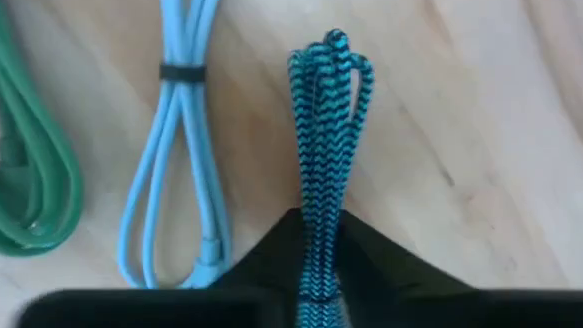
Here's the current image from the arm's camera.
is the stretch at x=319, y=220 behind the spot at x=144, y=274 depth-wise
no
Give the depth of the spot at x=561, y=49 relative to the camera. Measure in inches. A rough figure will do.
about 4 inches
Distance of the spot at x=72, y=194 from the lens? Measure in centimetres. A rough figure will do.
about 10 centimetres
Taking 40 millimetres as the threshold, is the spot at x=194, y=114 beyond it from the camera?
yes
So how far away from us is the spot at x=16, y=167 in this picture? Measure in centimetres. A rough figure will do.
about 10 centimetres
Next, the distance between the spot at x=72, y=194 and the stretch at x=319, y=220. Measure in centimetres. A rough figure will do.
about 7 centimetres
